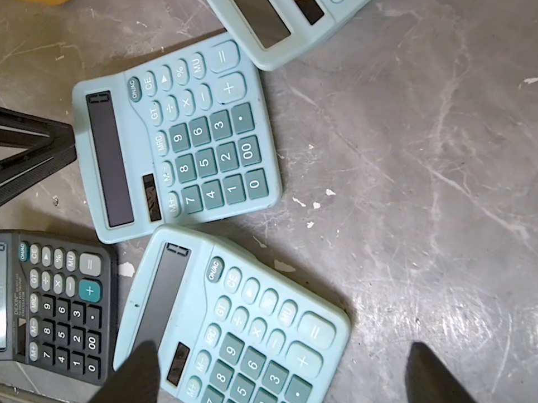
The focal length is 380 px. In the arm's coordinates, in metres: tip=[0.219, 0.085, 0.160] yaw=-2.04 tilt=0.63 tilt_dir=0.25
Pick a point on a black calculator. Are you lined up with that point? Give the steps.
Black calculator: pixel (43, 279)
Where the gripper would land if lowered straight down: (381, 231)
Offset right in the picture ~ -0.300 m
Offset up in the picture ~ -0.067 m
Picture right, in the arm's axes = (cos(yaw), sin(yaw)) = (cos(-2.04), sin(-2.04)) = (-0.452, -0.892)
Picture up, in the arm's axes = (-sin(yaw), cos(yaw)) = (0.892, -0.452)
Move = offset right * picture right + offset up * picture up = -0.300 * (-0.452, -0.892) + (-0.067) * (0.892, -0.452) = (0.076, 0.298) m
Goal = tip + move = (0.219, 0.085) + (0.076, 0.298) = (0.295, 0.383) m
Distance to move = sqrt(0.076**2 + 0.298**2) = 0.308 m
Lined up (within 0.02 m)? 0.308 >= 0.02, so no
